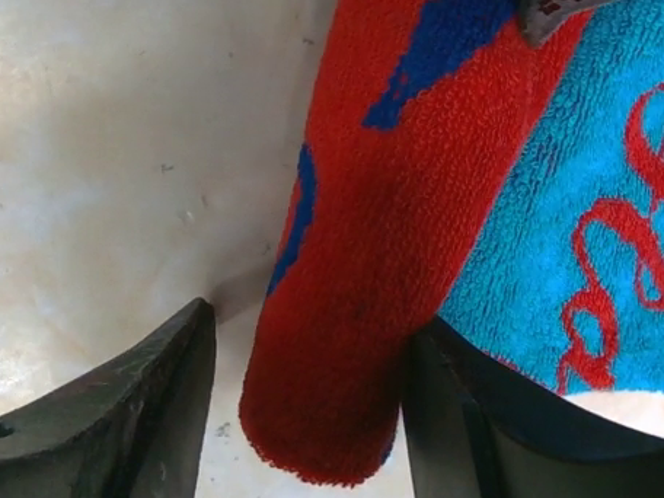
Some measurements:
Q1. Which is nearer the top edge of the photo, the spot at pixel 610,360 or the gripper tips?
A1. The gripper tips.

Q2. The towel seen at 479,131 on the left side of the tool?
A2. No.

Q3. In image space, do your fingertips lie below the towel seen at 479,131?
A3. Yes.

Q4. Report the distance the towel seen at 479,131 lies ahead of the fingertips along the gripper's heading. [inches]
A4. About 0.3in.

